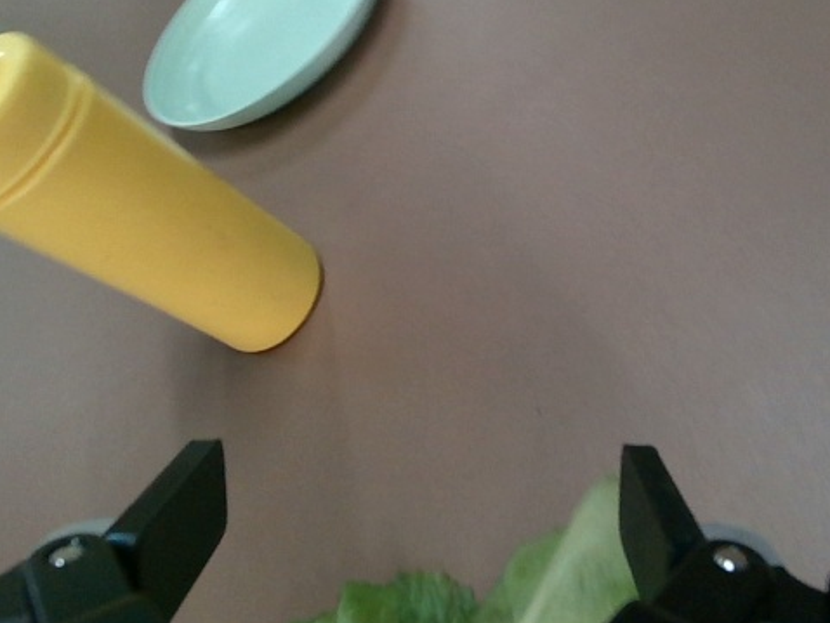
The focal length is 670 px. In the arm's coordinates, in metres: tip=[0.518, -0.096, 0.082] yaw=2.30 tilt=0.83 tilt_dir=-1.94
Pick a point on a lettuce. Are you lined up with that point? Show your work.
Lettuce: at (575, 583)
Where the gripper would land if it went straight down: (556, 516)
Error right in the picture ≈ 0.015 m
Error up in the picture ≈ -0.024 m
Picture right, in the arm's axes = (cos(yaw), sin(yaw)) = (cos(2.30), sin(2.30)) = (-0.666, 0.746)
Picture up, in the arm's axes = (-sin(yaw), cos(yaw)) = (-0.746, -0.666)
Move = error right · picture right + error up · picture up = 0.015 · (-0.666, 0.746) + (-0.024) · (-0.746, -0.666) = (0.008, 0.027) m
Target = tip + move = (0.518, -0.096) + (0.008, 0.027) = (0.526, -0.069) m
Length of the move = √(0.008² + 0.027²) = 0.028 m
Lined up (within 0.02 m)? 0.028 ≥ 0.02, so no
